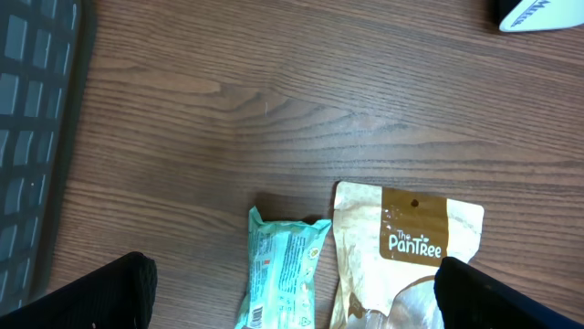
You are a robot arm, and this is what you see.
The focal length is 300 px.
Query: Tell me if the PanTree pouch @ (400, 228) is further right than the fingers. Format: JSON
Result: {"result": true}
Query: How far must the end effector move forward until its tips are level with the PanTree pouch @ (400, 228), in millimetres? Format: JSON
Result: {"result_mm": 150}
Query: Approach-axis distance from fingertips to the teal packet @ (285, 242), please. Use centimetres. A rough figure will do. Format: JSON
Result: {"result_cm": 14}
